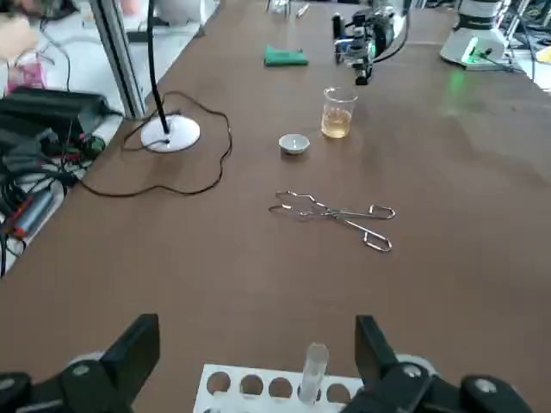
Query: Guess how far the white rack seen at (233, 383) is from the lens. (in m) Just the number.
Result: 0.33
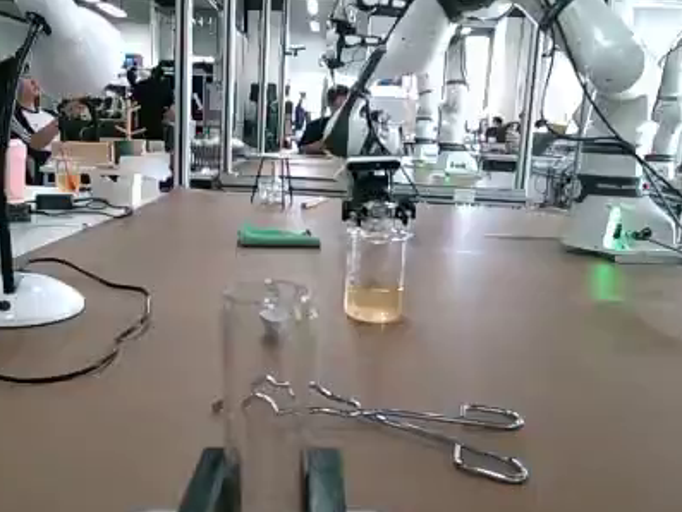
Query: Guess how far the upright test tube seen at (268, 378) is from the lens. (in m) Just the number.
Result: 0.14
